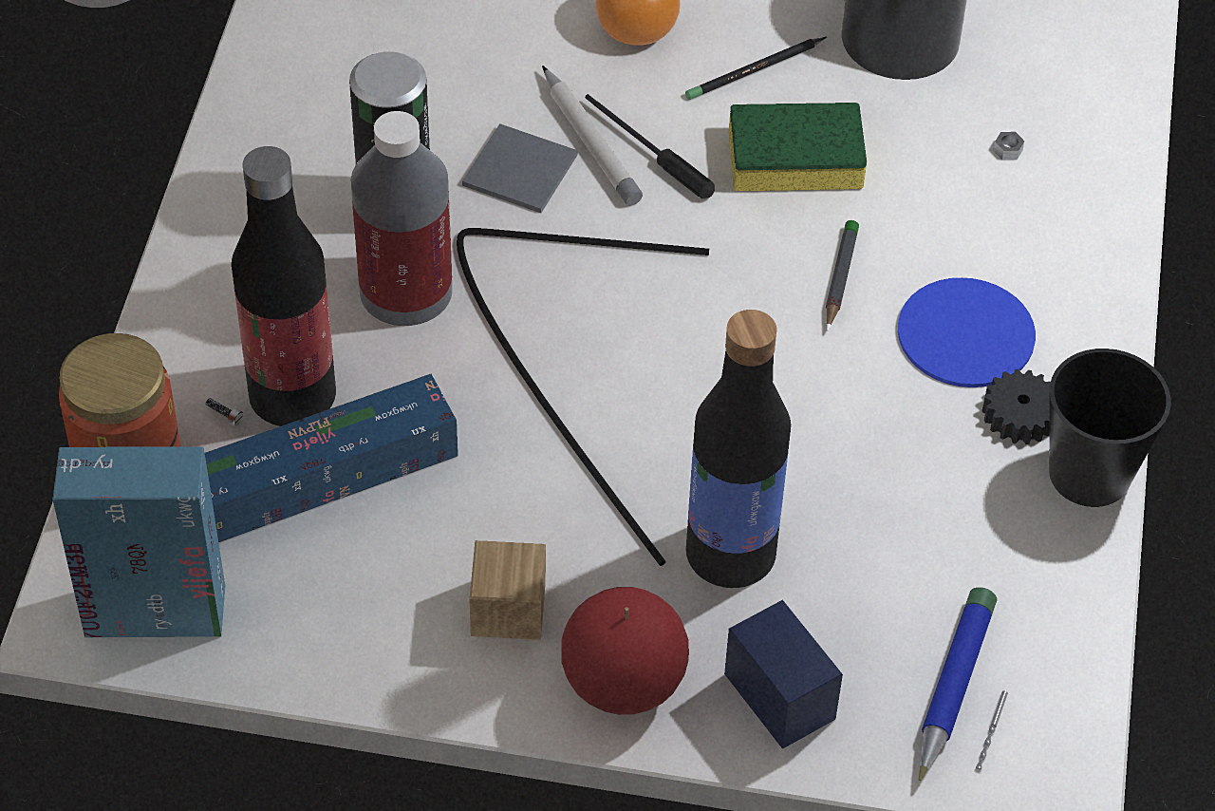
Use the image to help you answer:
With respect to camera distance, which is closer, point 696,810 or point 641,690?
point 641,690

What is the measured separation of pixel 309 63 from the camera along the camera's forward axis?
2.132 m

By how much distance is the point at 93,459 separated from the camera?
171.0 centimetres

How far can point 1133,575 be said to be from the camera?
73.11 inches

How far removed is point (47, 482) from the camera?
279.0 cm

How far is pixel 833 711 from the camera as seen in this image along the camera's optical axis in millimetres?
1774

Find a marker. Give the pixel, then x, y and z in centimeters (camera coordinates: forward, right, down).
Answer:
(956, 674), at (178.5, 22.1, 17.1)

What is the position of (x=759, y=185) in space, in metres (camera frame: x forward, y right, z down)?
(2.053, 0.111, -0.160)

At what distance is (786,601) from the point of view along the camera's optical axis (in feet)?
6.034

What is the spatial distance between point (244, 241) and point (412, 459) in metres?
0.192

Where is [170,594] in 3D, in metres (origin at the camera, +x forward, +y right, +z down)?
(1.774, -0.275, 0.119)

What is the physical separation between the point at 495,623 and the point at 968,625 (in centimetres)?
30.3

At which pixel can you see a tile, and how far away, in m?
(520, 168), 2.063 m

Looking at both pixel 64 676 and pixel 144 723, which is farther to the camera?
pixel 144 723

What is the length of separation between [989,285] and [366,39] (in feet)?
1.691

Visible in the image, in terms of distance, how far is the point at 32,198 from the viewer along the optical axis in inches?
118.89

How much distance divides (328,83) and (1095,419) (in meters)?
0.633

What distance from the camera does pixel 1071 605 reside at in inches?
72.50

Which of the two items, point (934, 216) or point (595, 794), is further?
point (595, 794)
